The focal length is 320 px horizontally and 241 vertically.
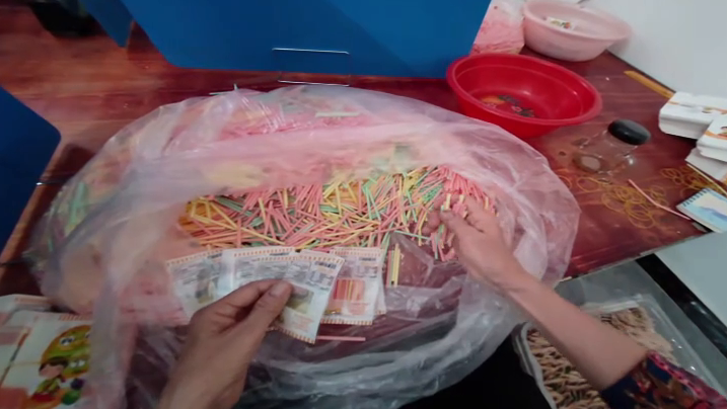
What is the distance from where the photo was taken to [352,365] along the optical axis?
0.33 metres

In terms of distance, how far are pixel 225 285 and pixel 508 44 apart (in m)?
0.87

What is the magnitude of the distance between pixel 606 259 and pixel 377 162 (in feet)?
1.31

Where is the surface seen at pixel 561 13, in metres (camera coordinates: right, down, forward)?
(0.634, -0.822, 0.838)

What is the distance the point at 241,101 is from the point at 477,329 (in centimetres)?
48.9

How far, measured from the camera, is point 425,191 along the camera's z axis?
1.541 feet

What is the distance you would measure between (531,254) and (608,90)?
0.75 metres

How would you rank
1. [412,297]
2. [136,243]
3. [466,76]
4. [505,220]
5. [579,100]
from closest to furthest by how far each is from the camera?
[136,243], [412,297], [505,220], [579,100], [466,76]

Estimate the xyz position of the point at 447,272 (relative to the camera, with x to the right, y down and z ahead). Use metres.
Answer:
(0.111, 0.117, 0.417)

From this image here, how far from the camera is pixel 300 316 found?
31.7 centimetres

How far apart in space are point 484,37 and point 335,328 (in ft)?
2.69

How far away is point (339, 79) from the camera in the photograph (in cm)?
67.8

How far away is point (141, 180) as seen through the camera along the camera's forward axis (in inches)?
13.99

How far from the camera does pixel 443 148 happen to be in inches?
17.37

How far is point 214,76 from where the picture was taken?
696 millimetres

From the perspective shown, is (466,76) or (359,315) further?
(466,76)

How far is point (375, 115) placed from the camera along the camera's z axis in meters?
0.47

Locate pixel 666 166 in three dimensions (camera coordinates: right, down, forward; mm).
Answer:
(627, -101, 548)

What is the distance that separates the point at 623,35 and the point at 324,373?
3.953 ft

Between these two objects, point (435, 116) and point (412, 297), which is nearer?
point (412, 297)

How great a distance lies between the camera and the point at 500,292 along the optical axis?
323 millimetres

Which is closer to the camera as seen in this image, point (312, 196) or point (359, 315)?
point (359, 315)

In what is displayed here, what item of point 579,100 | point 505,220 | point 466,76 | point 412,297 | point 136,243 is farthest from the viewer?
point 466,76
